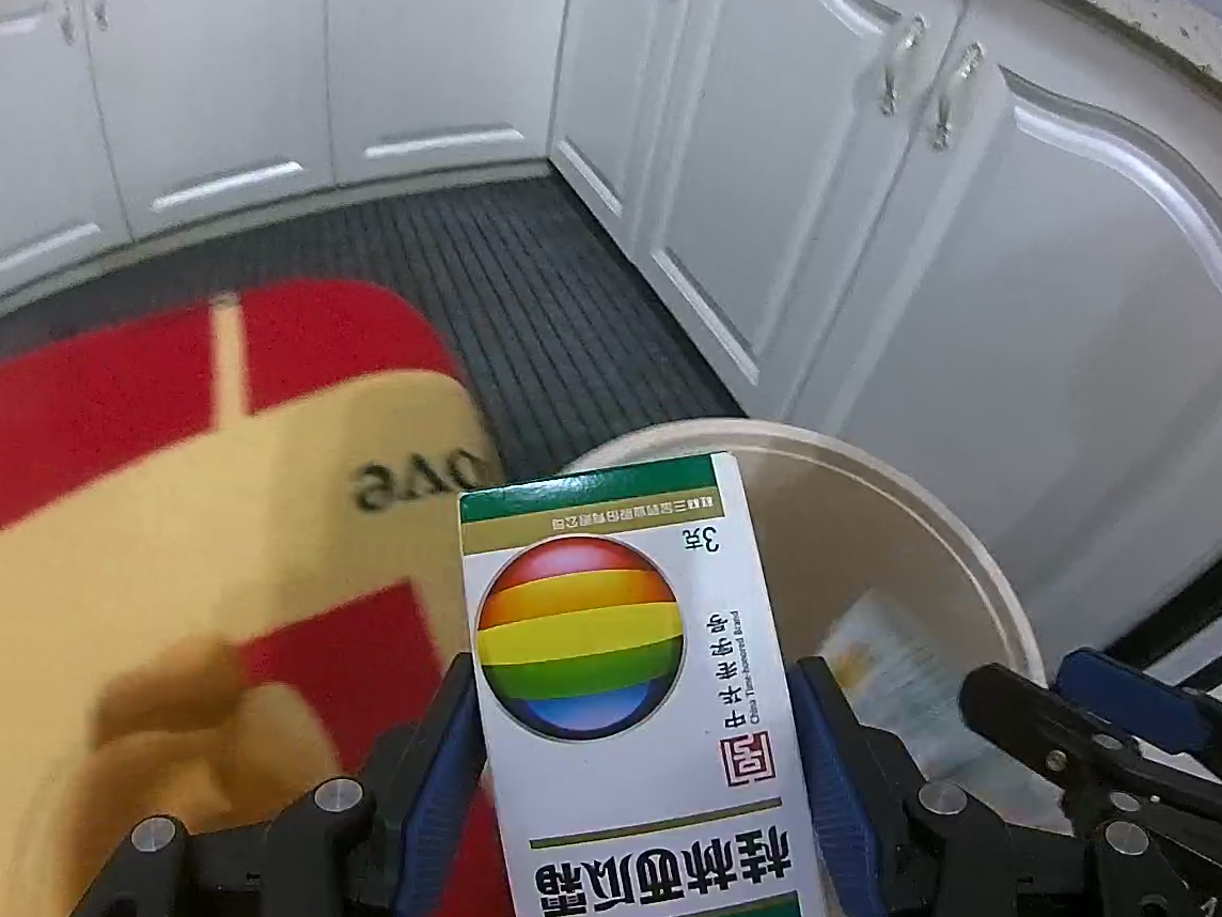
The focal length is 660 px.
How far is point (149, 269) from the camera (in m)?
0.994
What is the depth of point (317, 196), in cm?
112.5
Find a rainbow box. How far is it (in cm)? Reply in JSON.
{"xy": [649, 797], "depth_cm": 9.4}
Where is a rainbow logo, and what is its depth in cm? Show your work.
Location: (579, 634)
Opposite edges: (488, 683), (671, 591)
Size in the image = sqrt((671 - 488)^2 + (683 - 591)^2) = 205 px
True size ≈ 3.3 cm
Depth = focal length * true size / size in the image = 660 * 3.3 / 205 = 10.6 cm
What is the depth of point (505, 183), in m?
1.299
